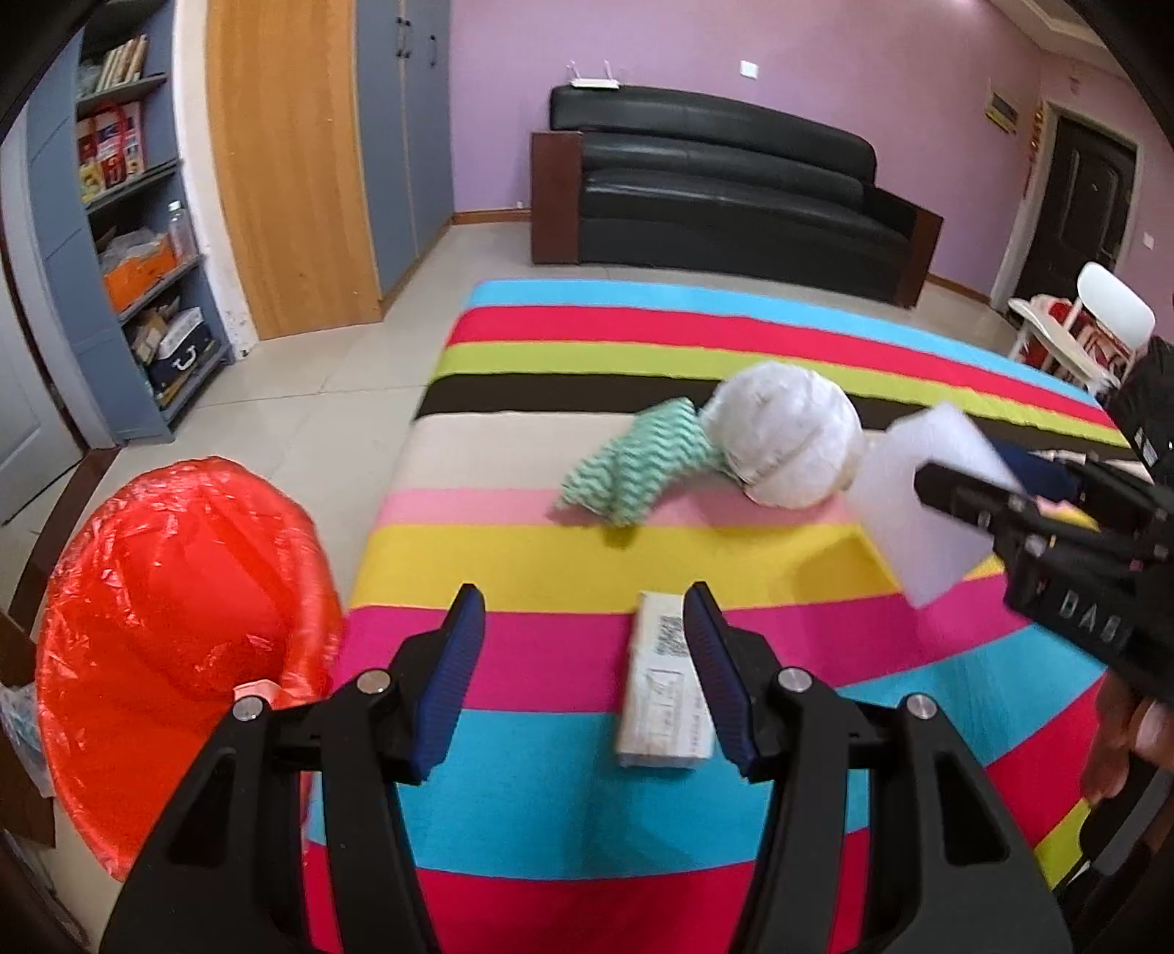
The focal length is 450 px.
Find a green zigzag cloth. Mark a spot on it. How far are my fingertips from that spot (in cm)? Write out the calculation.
Where the fingertips would meet: at (584, 600), depth ≈ 13.1 cm
Green zigzag cloth: at (634, 466), depth ≈ 20.0 cm
Forward = object depth - fingertip depth = 20.0 - 13.1 = 6.9 cm
Right of the fingertips ≈ 2.2 cm
Down from the fingertips ≈ -4.2 cm
Distance = √(forward² + right² + down²) = √(6.9² + 2.2² + (-4.2)²) = 8.4 cm
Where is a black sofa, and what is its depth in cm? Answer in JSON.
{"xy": [734, 183], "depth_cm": 150.8}
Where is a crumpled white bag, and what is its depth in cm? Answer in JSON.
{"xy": [785, 444], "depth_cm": 18.3}
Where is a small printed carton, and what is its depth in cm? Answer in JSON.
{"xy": [664, 694], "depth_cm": 14.2}
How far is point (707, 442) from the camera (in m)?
0.216
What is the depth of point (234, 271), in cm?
101.1
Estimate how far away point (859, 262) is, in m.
1.516
